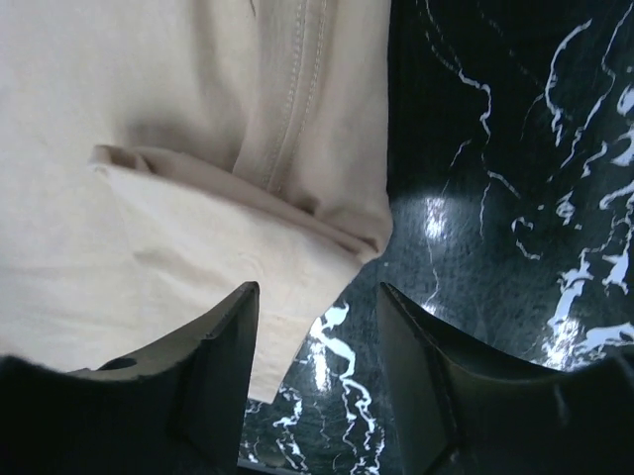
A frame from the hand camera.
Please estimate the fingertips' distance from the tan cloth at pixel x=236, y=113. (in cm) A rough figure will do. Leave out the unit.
9

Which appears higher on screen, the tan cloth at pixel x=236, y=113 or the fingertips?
the tan cloth at pixel x=236, y=113

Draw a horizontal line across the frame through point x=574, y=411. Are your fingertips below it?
no

